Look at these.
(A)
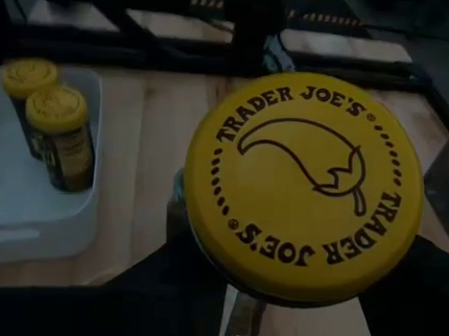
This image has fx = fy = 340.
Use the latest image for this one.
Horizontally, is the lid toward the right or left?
right
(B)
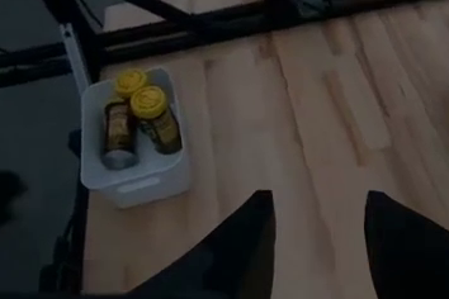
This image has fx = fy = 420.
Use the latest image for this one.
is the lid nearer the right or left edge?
left
